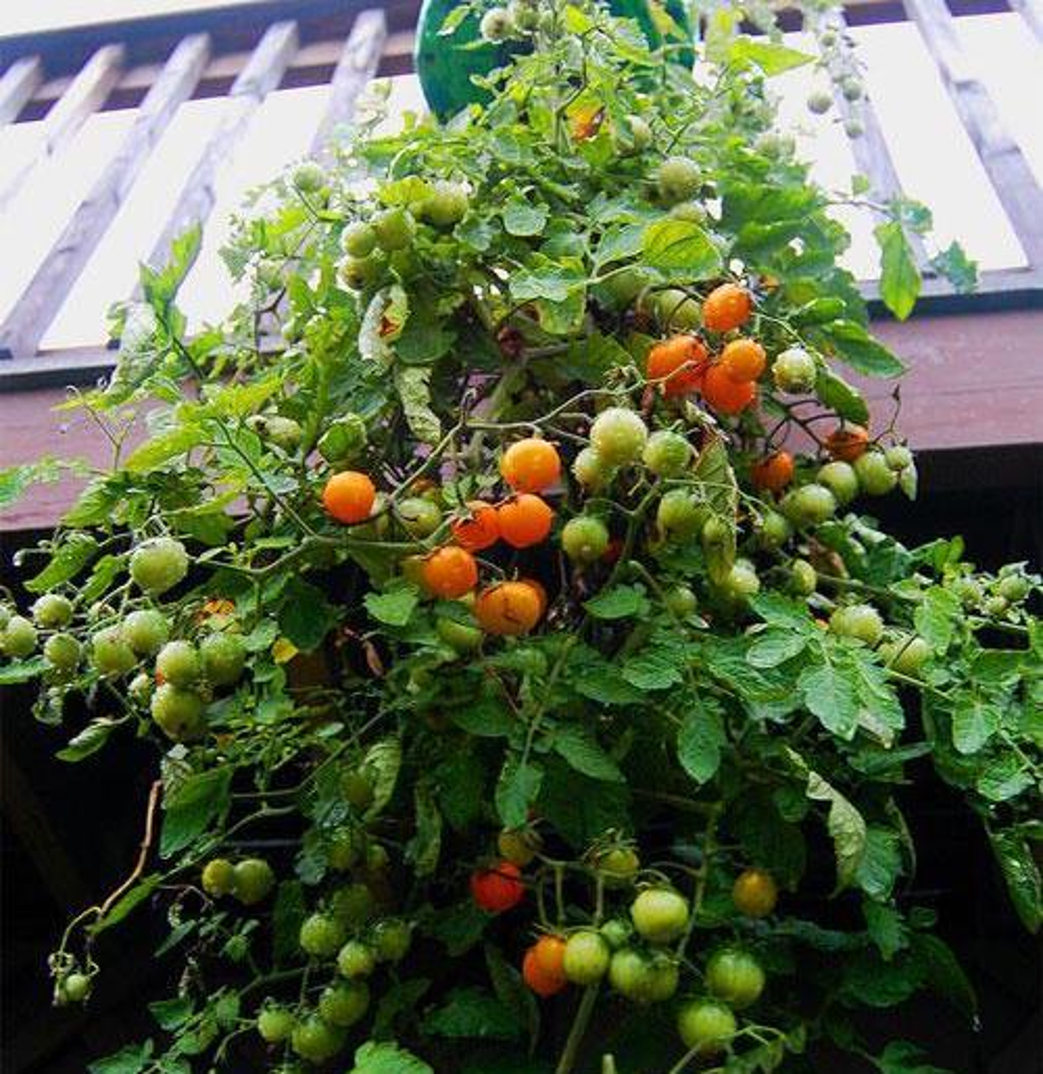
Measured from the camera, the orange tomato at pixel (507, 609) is 76 cm away.
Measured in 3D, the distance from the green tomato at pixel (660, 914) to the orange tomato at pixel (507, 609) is 15 cm.
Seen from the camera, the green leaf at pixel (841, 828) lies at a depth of 73 cm.
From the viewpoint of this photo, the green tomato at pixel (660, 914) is 72 cm away.
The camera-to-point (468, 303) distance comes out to 87 cm.
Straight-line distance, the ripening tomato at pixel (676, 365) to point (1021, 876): 28 cm.
